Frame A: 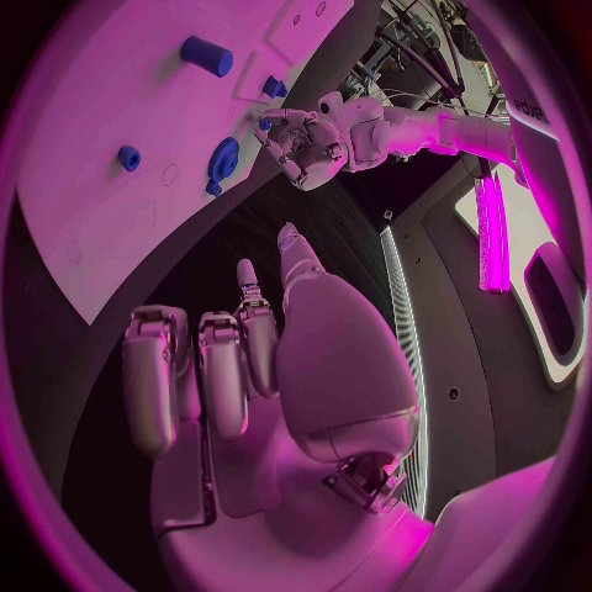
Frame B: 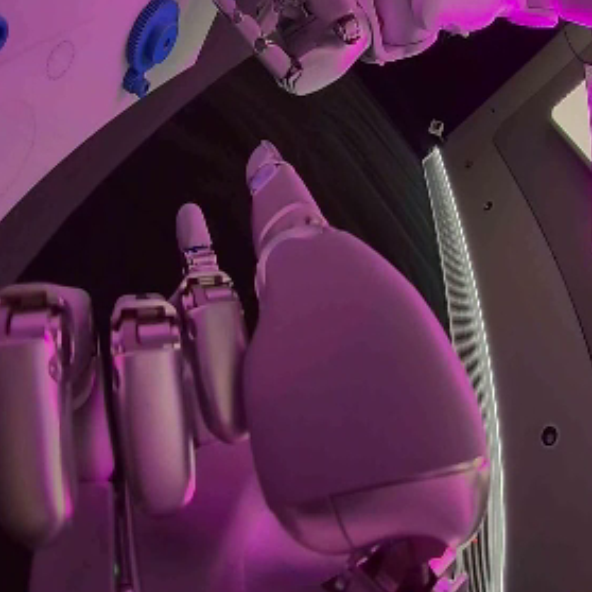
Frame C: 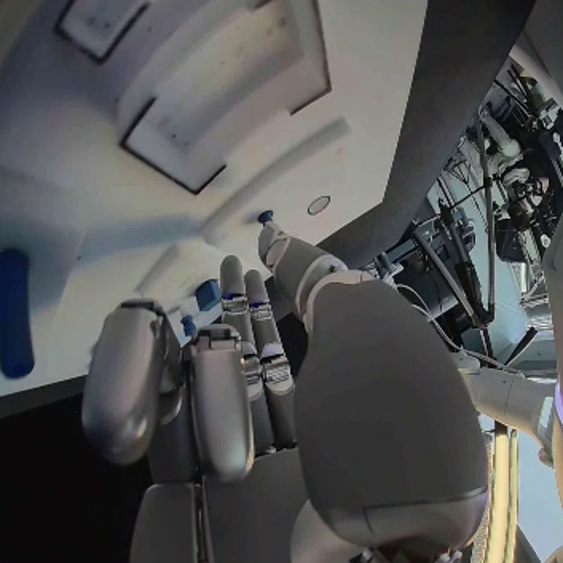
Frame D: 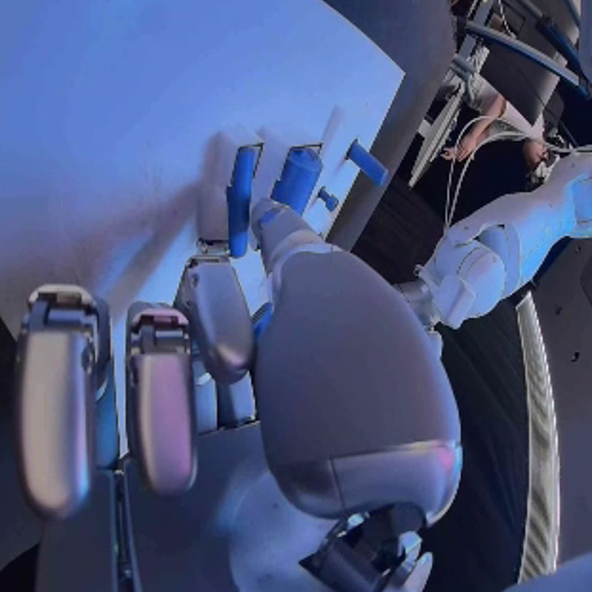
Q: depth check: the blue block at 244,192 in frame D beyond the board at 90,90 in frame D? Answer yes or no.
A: Yes
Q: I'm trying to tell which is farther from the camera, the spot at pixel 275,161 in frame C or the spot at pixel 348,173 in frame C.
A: spot at pixel 348,173 in frame C
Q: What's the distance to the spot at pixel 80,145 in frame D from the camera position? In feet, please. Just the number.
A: 0.2
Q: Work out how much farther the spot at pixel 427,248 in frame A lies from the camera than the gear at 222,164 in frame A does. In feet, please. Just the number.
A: 5.7
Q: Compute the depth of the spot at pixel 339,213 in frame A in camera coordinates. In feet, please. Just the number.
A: 5.4
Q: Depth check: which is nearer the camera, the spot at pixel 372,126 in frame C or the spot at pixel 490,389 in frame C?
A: spot at pixel 372,126 in frame C
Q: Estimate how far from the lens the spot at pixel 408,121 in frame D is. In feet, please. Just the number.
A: 1.4
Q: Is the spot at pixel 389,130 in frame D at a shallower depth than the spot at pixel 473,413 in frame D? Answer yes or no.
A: Yes
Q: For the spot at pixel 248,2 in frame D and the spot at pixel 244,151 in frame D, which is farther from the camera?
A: spot at pixel 244,151 in frame D
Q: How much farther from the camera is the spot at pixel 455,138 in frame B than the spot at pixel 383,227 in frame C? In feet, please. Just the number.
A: 7.2
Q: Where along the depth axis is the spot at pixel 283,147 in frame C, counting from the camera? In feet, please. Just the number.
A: 0.4
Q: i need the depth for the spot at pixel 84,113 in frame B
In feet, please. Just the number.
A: 0.6
